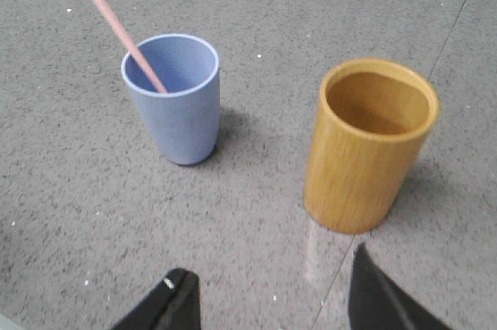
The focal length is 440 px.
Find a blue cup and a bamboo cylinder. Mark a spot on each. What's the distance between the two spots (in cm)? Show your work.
Blue cup: at (180, 118), depth ≈ 36.0 cm
Bamboo cylinder: at (378, 107), depth ≈ 35.1 cm
Difference across the image ≈ 16.0 cm
Depth difference = 36.0 - 35.1 = 0.9 cm
Total distance = sqrt(difference across the image^2 + depth difference^2) = sqrt(16.0^2 + 0.9^2) = 16.0 cm
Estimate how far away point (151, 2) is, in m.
0.598
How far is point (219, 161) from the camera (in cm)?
43.6
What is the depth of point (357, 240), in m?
0.386
